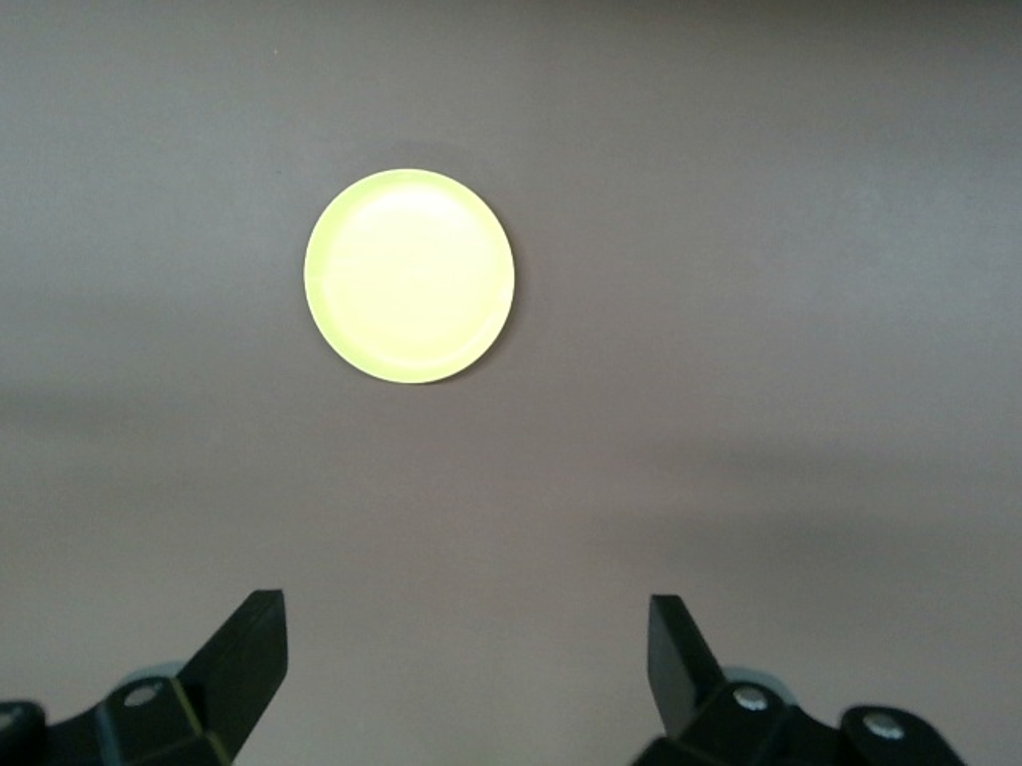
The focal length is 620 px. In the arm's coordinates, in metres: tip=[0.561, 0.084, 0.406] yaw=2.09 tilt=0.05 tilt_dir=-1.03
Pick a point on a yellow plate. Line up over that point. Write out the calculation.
Yellow plate: pixel (409, 267)
Going straight down, the gripper lands at: (520, 399)
Offset right in the picture ≈ -0.097 m
Offset up in the picture ≈ 0.120 m
Picture right, in the arm's axes = (cos(yaw), sin(yaw)) = (cos(2.09), sin(2.09)) = (-0.496, 0.868)
Picture up, in the arm's axes = (-sin(yaw), cos(yaw)) = (-0.868, -0.496)
Move = offset right × picture right + offset up × picture up = -0.097 × (-0.496, 0.868) + 0.120 × (-0.868, -0.496) = (-0.056, -0.144) m
Goal = tip + move = (0.561, 0.084) + (-0.056, -0.144) = (0.505, -0.060) m
Length of the move = √((-0.056)² + (-0.144)²) = 0.155 m
Lined up already (within 0.02 m)? 0.155 ≥ 0.02, so no
